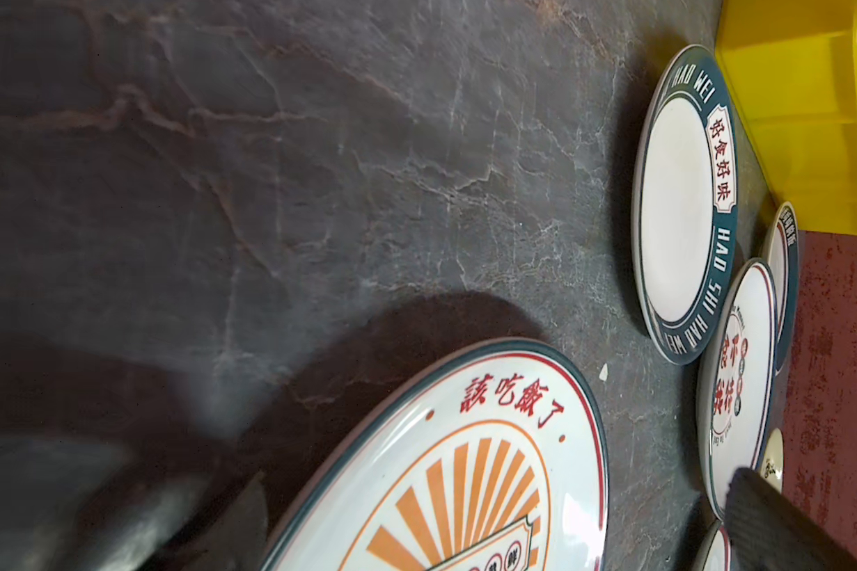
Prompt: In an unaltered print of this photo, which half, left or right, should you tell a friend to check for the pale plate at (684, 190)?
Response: Right.

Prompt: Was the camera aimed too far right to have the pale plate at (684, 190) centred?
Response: No.

